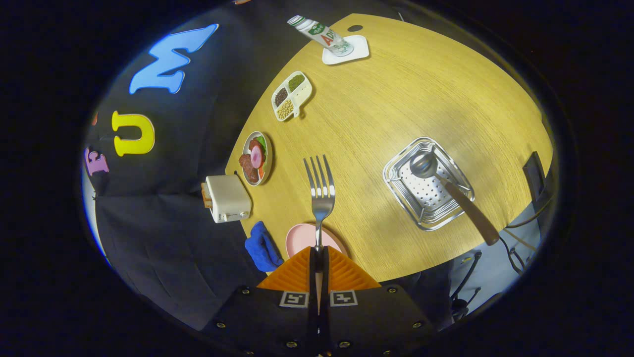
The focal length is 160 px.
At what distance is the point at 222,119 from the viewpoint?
21.70 inches

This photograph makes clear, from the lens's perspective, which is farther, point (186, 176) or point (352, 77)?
point (186, 176)

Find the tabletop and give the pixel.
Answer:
(396, 99)

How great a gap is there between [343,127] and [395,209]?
8.43 inches

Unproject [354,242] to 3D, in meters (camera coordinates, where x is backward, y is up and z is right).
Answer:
(-0.322, -0.141, 0.072)

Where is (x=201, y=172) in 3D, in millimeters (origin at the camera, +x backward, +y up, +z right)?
(-755, 81, -690)

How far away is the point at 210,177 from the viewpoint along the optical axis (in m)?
0.561

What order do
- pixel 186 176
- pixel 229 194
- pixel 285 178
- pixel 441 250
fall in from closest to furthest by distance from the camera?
pixel 441 250
pixel 285 178
pixel 229 194
pixel 186 176

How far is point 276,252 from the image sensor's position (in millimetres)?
493

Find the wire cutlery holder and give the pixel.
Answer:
(429, 184)

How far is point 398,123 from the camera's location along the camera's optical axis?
244 millimetres

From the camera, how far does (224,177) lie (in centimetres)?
60.3

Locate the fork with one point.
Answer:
(321, 194)

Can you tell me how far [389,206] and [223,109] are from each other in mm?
691

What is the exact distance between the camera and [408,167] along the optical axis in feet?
0.800

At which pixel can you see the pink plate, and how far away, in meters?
[299, 237], 0.409 meters

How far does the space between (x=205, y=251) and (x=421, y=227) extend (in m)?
1.009

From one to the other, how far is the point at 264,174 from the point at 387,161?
0.353 meters

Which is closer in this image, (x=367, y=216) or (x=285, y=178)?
(x=367, y=216)

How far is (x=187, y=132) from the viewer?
0.484 metres

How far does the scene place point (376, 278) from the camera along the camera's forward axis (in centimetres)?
28.5
